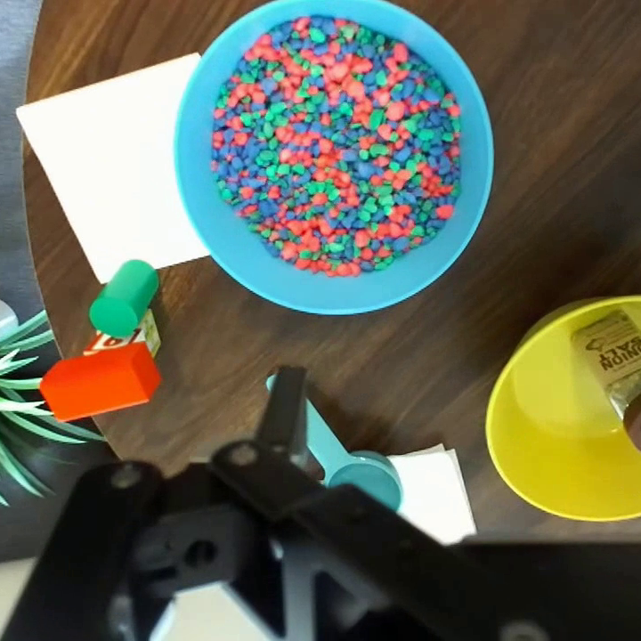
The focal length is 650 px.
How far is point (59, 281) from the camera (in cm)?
45.8
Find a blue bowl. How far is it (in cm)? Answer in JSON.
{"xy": [333, 298], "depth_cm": 40.2}
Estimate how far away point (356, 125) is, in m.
0.375
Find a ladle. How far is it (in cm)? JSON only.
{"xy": [321, 438], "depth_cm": 48.8}
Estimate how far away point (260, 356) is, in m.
0.484
